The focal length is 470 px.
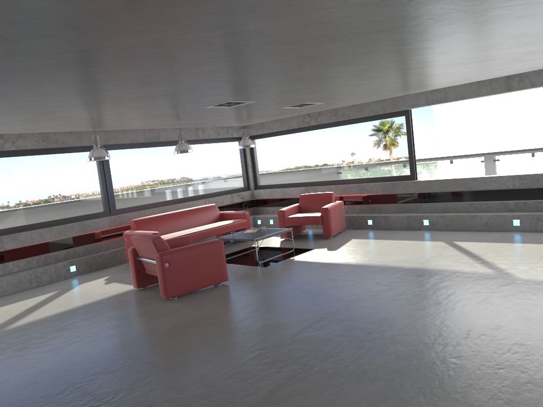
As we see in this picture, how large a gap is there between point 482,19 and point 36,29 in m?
3.14

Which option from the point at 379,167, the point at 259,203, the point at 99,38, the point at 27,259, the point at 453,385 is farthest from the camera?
the point at 259,203

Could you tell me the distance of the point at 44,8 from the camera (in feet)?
7.75

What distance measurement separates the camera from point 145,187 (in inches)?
418

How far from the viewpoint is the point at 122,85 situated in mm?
4595

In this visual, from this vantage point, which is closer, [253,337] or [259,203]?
[253,337]

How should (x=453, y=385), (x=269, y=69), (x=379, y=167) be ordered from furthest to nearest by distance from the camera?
(x=379, y=167) → (x=269, y=69) → (x=453, y=385)

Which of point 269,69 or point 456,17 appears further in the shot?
point 269,69

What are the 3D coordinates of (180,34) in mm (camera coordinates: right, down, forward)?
(-599, -1110, 3082)

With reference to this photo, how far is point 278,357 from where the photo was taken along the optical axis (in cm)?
419

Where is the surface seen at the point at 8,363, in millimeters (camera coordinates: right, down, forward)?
(-2692, 1640, 4809)

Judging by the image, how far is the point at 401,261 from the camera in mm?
7123

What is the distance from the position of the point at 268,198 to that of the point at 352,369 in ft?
29.4

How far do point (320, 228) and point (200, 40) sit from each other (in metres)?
8.21

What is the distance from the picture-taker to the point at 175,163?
11.3m

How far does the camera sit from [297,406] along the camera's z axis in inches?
131

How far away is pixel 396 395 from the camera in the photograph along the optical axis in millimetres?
3340

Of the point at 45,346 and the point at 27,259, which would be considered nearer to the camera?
the point at 45,346

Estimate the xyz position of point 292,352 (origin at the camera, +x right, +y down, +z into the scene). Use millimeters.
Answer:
(195, 1353, 4279)

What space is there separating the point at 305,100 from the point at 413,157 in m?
3.42

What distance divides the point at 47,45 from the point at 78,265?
22.1 feet

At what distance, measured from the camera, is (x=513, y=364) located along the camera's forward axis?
3.58 metres

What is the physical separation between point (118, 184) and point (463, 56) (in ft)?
24.3
